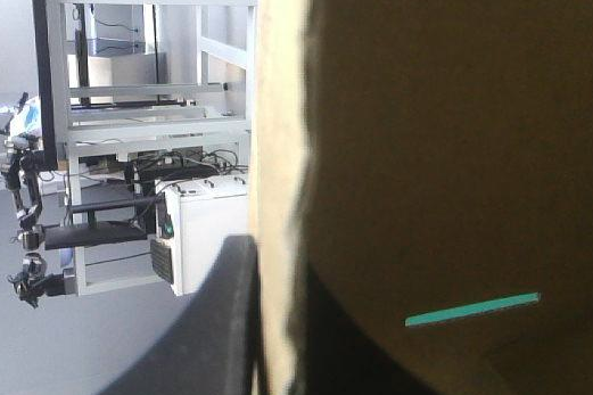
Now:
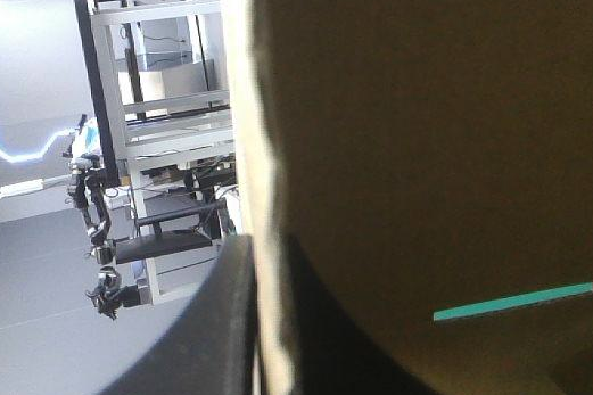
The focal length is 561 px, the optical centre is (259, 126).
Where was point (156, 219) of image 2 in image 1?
[91, 207]
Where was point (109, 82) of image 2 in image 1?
[58, 62]
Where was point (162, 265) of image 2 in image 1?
[92, 256]
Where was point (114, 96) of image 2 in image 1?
[61, 77]
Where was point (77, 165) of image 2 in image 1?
[14, 144]
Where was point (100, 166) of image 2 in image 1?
[38, 148]
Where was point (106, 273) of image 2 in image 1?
[31, 260]
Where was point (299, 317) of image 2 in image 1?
on the gripper
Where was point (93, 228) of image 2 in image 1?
[23, 211]
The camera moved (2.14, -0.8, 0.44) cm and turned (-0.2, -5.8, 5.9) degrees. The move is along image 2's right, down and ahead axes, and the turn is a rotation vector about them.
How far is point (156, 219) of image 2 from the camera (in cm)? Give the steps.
Match in image 1: (91, 207)
Lens distortion: small
Corrected for the turn = (91, 207) rotated by (0.2, 5.8, -5.9) degrees = (160, 217)
Disparity in x = 160 - 156 = 4 px, too small to triangulate
Depth ~ 279.5 cm
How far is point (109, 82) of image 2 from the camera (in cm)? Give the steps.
Match in image 1: (58, 62)
Lens distortion: small
Corrected for the turn = (58, 62) rotated by (0.2, 5.8, -5.9) degrees = (115, 80)
Disparity in x = 115 - 109 = 6 px, too small to triangulate
Depth ~ 248.9 cm
